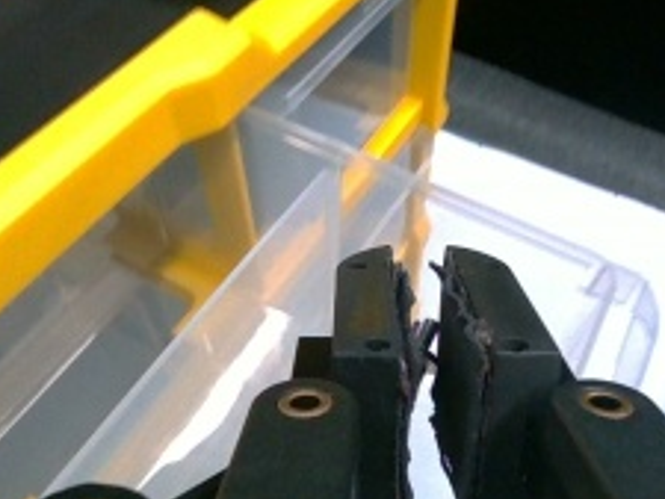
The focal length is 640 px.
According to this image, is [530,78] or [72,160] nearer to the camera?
[72,160]

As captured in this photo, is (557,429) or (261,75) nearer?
(557,429)

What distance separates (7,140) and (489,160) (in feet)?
1.608

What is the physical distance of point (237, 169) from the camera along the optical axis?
177 mm

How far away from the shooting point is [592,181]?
1.331 m

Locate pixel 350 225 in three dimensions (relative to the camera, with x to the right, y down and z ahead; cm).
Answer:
(0.5, -0.6, 16.6)

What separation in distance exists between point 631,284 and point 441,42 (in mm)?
164

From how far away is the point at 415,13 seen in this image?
0.816 ft

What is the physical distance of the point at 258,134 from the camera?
0.161 meters

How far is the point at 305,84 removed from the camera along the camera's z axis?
7.01 inches

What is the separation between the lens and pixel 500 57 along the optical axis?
1.492 m

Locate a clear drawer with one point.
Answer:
(323, 311)

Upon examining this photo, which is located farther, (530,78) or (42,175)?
(530,78)

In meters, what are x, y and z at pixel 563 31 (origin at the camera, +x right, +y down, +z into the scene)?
(0.489, -0.461, 1.354)

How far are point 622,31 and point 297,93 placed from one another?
1.315 meters

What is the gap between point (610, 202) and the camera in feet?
1.758

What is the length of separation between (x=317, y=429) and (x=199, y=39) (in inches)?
4.12

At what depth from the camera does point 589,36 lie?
4.353 ft
